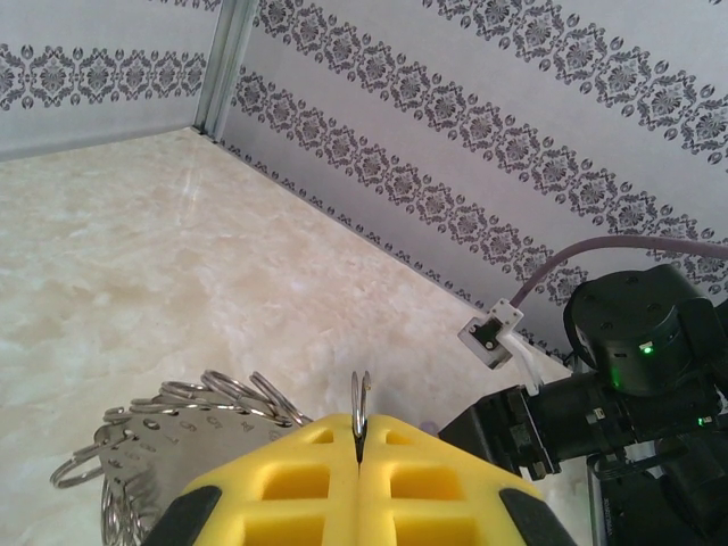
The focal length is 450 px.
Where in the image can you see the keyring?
[361,393]

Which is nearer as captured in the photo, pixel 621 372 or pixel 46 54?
pixel 621 372

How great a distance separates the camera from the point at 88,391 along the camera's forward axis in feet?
1.056

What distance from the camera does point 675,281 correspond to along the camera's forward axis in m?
0.269

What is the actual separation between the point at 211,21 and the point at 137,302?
496mm

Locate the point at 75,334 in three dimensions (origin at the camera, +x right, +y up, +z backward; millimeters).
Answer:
(-223, -46, -352)

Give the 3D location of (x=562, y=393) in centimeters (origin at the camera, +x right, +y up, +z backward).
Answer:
(15.1, -8.5, -32.6)

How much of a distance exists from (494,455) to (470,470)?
0.908 ft

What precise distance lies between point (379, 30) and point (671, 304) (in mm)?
549

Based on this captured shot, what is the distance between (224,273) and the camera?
48.3 cm

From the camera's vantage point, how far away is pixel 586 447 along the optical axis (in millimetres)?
313

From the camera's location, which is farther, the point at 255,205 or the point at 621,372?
the point at 255,205

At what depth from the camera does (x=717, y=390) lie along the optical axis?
0.919 feet

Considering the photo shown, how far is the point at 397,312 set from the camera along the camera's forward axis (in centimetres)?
56.3

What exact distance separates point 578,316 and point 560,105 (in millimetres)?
413

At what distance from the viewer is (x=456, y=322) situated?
60.2 cm

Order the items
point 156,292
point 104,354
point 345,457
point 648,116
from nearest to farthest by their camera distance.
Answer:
point 345,457 < point 104,354 < point 156,292 < point 648,116

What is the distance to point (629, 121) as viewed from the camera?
56.5 centimetres
